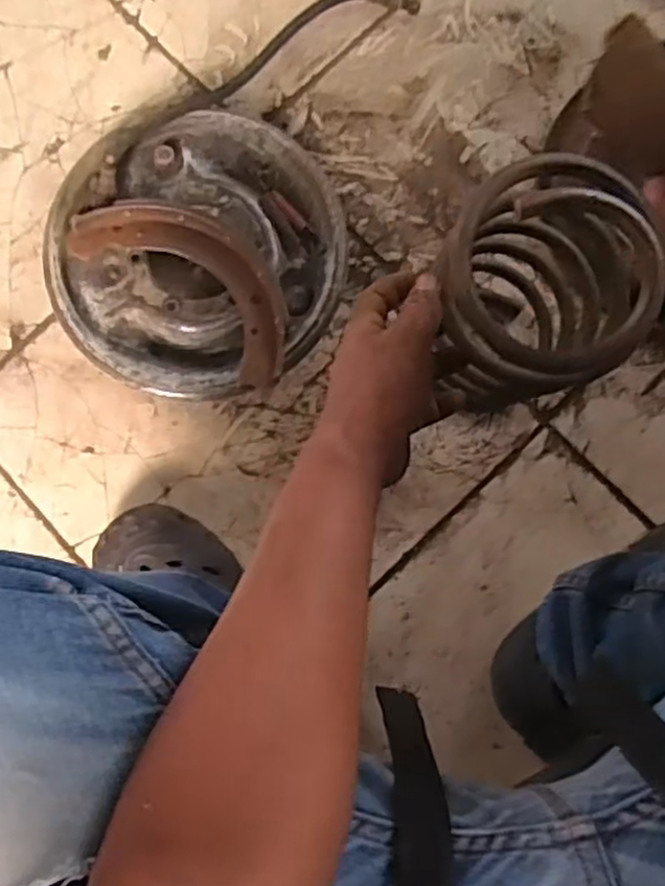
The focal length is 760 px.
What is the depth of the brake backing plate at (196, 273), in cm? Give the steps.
Edge pixels: (43, 254), (347, 254)
Actual size ≈ 28.4 cm
Size in the image = 347 - 43 = 304 px
Distance from the camera = focal length × actual size / size in the image = 760 × 28.4 / 304 = 71.0 cm
